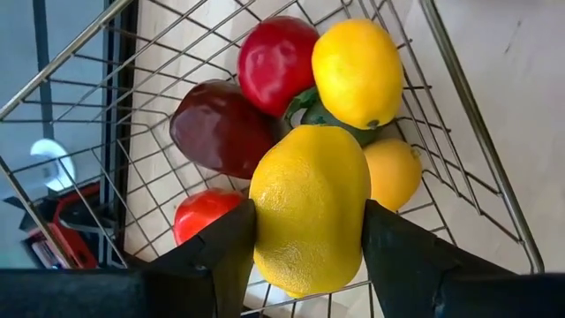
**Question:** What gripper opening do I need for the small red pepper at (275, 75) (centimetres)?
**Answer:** 6.4 cm.

